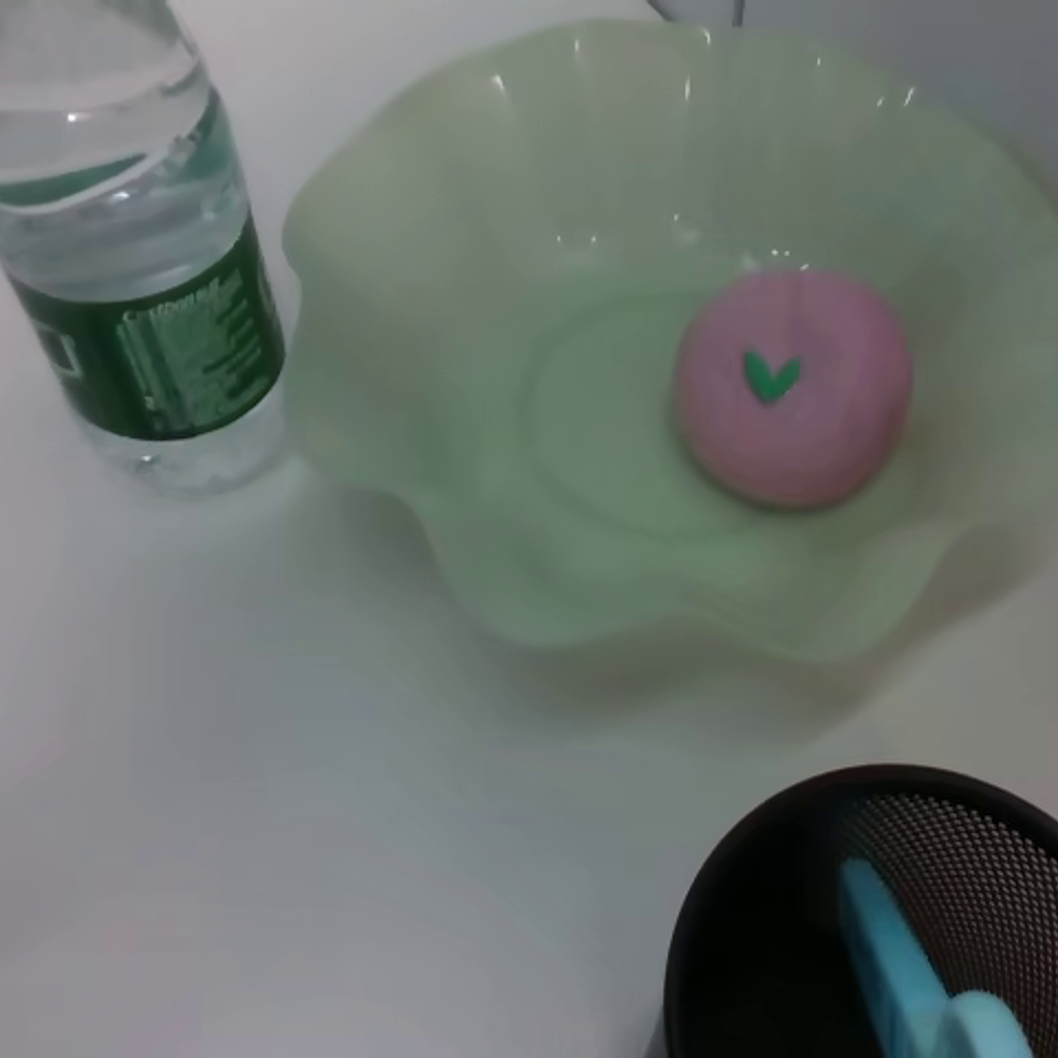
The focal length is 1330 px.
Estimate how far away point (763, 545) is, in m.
0.374
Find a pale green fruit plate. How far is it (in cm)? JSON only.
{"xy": [508, 252], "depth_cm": 40.7}
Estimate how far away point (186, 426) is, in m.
0.345
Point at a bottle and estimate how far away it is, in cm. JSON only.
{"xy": [91, 148], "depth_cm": 27.6}
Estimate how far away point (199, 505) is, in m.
0.373
